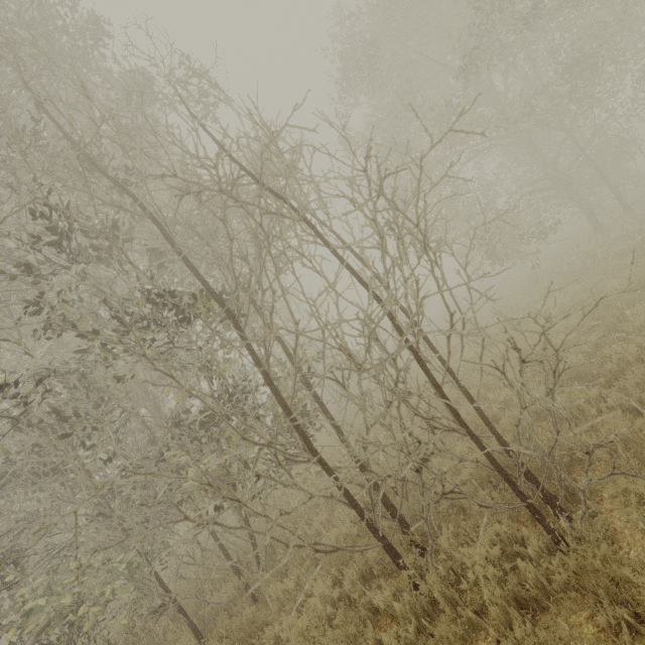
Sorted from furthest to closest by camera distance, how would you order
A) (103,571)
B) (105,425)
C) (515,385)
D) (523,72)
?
(523,72), (515,385), (105,425), (103,571)

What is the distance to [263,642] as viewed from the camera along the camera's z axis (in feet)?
17.1

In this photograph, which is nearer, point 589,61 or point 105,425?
point 105,425

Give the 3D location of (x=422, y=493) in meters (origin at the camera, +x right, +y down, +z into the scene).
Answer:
(1.09, 1.86, 3.51)

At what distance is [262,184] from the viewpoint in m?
4.50

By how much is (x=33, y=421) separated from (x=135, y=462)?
2155 mm

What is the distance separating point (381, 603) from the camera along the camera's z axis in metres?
4.32

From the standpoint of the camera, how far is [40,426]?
6.49 m

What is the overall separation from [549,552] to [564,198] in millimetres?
15466

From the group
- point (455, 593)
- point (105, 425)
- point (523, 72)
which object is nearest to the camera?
point (455, 593)

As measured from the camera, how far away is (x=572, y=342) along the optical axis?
289 inches

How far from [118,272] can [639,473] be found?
28.6 ft

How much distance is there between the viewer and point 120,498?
7383 mm

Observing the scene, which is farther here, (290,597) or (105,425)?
(105,425)

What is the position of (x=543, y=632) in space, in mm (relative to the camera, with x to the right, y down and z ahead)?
(1860, 2605, 2711)

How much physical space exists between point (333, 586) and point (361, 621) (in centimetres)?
120

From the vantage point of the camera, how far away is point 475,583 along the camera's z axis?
12.7 ft

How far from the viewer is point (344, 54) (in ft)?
44.3

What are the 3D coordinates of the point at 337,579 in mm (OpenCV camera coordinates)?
(247, 4357, 5457)

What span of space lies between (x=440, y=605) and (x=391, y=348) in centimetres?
2189

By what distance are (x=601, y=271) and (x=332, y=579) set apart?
1165cm

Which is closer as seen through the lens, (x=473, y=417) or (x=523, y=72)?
(x=473, y=417)

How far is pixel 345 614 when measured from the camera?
455 cm
